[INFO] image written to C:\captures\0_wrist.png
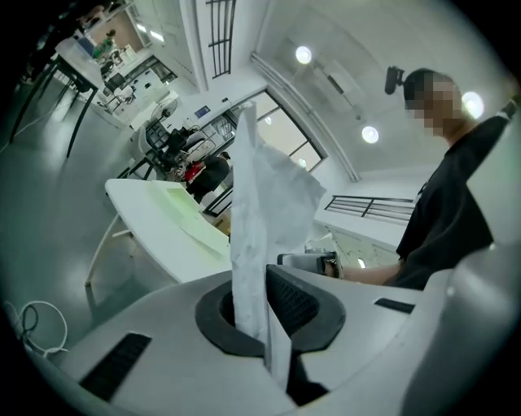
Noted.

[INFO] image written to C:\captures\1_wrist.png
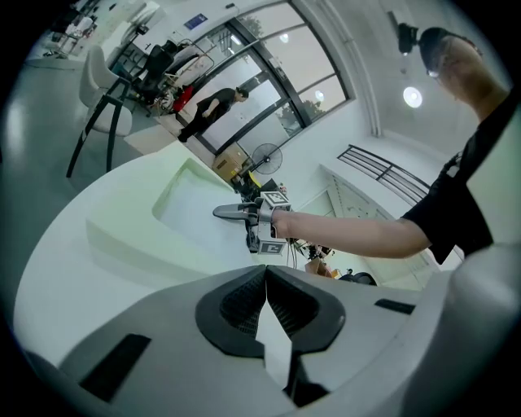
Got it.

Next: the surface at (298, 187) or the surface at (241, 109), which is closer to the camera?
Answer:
The surface at (241, 109) is closer.
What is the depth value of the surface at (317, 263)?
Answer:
Somewhere near 0.71m.
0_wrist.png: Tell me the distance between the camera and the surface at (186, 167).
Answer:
I'd say 2.92m.
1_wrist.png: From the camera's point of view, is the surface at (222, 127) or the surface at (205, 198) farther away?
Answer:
The surface at (222, 127) is farther.
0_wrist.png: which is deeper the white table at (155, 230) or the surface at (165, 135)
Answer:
That would be the surface at (165, 135).
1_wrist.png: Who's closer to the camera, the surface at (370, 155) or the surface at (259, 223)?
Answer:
The surface at (259, 223) is closest.
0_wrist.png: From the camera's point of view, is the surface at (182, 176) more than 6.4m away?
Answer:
no
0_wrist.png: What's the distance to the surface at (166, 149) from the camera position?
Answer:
Roughly 1.97m.
